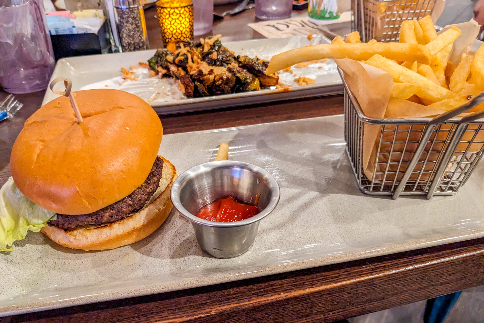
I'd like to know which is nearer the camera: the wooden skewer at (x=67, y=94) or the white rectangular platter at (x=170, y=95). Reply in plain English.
Of the wooden skewer at (x=67, y=94) and the white rectangular platter at (x=170, y=95), the camera is closer to the wooden skewer.
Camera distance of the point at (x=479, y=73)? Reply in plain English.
From the look of it, the point at (x=479, y=73) is 9.7 inches from the camera.
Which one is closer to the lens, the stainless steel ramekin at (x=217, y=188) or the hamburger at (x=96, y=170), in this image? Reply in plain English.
Between the stainless steel ramekin at (x=217, y=188) and the hamburger at (x=96, y=170), the one that comes first in depth is the hamburger.
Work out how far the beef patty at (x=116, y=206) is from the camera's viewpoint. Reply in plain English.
From where the picture was taken, the beef patty at (x=116, y=206) is about 10.2 inches away.
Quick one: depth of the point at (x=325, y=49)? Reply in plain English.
The depth of the point at (x=325, y=49) is 10.6 inches.
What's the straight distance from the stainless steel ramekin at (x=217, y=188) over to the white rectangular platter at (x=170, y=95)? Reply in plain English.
The stainless steel ramekin at (x=217, y=188) and the white rectangular platter at (x=170, y=95) are 6.9 inches apart.
